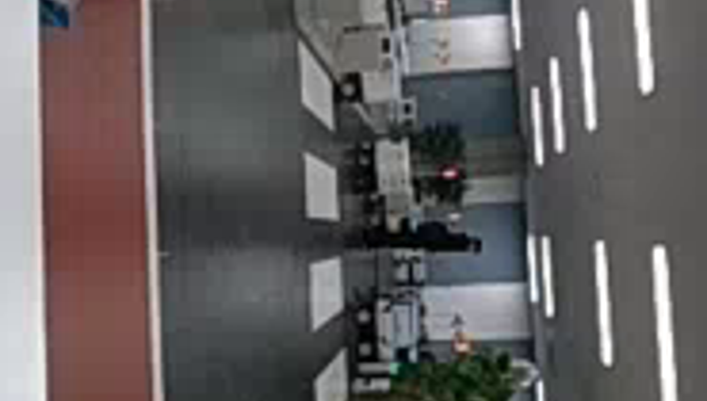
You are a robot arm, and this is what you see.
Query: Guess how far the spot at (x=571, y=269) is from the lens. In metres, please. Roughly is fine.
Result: I'd estimate 9.02m.
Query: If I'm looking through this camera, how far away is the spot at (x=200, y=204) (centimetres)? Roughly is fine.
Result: About 397cm from the camera.
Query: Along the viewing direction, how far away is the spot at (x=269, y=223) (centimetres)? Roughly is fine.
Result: Around 544cm.
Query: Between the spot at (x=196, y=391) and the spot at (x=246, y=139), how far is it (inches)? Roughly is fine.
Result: About 67in, straight-line.
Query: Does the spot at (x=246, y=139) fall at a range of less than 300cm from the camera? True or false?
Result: False.
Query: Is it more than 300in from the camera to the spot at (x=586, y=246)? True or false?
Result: True.
